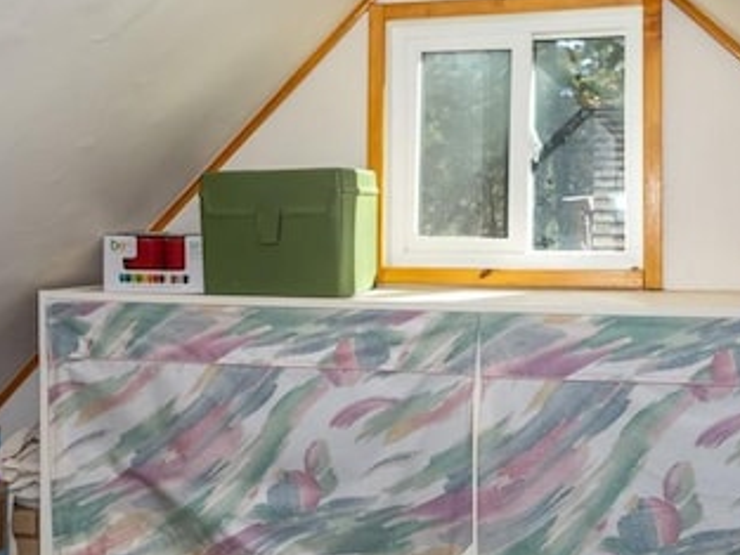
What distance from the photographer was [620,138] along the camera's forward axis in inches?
95.4

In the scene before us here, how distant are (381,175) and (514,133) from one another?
1.37 ft

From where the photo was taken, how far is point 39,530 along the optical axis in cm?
240

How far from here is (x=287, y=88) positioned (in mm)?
2649

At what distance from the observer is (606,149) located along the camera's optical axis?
2440mm

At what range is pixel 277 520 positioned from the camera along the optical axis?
7.03 ft

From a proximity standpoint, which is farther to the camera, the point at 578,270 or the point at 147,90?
the point at 578,270

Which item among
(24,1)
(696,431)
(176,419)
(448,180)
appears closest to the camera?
(24,1)

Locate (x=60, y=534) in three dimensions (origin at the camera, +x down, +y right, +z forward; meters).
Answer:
(0.67, -0.81, 2.32)

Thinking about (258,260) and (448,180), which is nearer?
(258,260)

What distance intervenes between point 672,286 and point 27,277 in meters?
1.74

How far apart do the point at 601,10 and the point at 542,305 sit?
993 mm

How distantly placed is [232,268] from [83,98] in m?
0.55

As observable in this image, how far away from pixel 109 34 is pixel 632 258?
150 centimetres

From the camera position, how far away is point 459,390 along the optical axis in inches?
78.1

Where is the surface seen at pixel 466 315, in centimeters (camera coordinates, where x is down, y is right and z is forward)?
(8, 22, 197)

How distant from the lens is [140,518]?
225 centimetres

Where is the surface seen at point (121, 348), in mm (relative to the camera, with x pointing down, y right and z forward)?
(177, -631, 2222)

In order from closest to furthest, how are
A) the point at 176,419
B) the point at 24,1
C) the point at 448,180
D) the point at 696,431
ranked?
the point at 24,1, the point at 696,431, the point at 176,419, the point at 448,180

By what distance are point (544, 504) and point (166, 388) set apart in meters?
0.96

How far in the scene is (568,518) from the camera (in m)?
1.93

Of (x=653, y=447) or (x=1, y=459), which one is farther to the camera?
(x=1, y=459)

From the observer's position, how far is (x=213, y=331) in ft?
7.05
